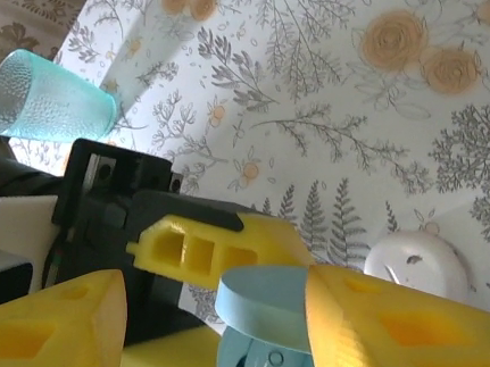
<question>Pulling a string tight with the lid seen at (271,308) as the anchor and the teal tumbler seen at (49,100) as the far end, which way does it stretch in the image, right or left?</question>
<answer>left</answer>
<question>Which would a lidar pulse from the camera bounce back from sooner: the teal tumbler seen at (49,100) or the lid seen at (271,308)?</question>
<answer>the lid</answer>
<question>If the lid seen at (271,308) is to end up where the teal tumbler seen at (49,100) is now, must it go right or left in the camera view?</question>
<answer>left</answer>
